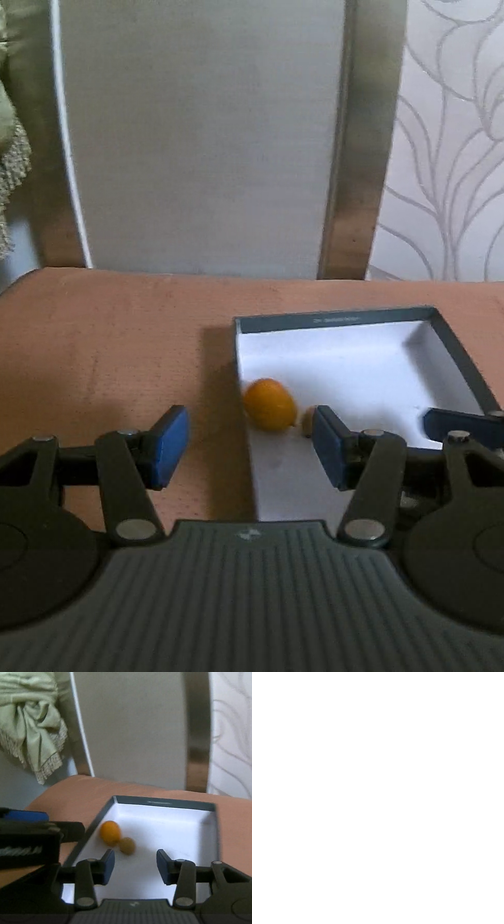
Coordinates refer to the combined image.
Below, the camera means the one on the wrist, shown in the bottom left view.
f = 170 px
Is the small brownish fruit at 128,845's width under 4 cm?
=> Yes
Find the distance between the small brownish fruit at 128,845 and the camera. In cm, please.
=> 22.6 cm
